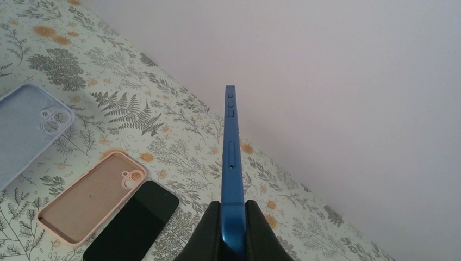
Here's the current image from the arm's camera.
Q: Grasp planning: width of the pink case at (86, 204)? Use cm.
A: Looks like 7.9 centimetres.
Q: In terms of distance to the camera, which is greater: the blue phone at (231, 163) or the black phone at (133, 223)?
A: The black phone, I'd say.
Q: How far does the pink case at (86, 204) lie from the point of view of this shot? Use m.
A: Somewhere near 0.351 metres.
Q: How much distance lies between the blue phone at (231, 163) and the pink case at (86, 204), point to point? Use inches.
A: My estimate is 13.6 inches.
